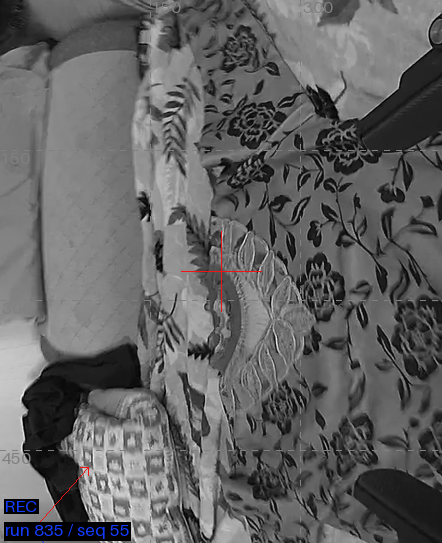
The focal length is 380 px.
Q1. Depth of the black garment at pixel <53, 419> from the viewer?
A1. The depth is 73.2 cm.

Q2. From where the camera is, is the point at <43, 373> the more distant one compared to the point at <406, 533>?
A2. Yes

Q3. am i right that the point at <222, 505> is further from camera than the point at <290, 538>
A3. Yes

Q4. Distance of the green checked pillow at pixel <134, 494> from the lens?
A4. The green checked pillow at pixel <134, 494> sits about 62.6 cm away.

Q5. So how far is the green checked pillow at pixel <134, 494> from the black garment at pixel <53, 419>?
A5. About 24.8 cm apart.

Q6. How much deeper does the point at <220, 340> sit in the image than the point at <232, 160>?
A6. About 9.1 cm.

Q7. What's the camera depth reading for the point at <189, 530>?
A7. Roughly 66.4 cm from the viewpoint.

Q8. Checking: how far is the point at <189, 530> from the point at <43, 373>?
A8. Around 46.2 cm.

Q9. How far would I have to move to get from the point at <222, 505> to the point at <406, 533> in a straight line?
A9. Best guess: 66.2 cm.

